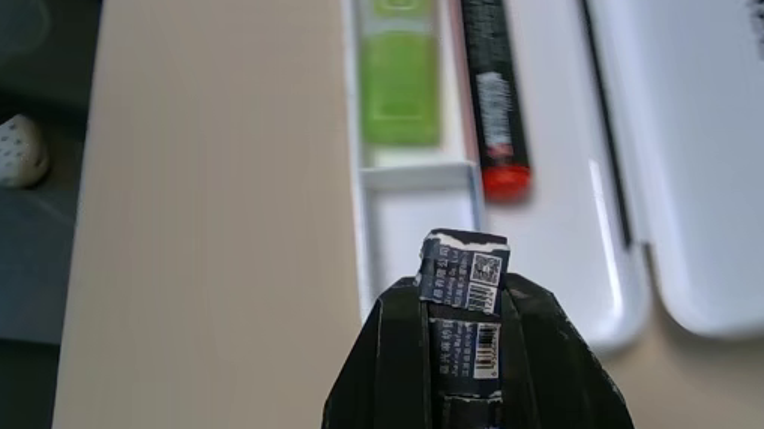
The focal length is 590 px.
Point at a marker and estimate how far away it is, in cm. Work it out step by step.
Pixel: (500, 134)
Edge pixels: (465, 53), (510, 47)
Size in the image = √((510 − 465)² + (53 − 47)²) = 45 px
True size ≈ 1.5 cm
Depth = focal length × true size / size in the image = 590 × 1.5 / 45 = 19.7 cm
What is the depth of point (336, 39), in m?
0.21
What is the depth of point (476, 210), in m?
0.19
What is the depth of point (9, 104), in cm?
37.6
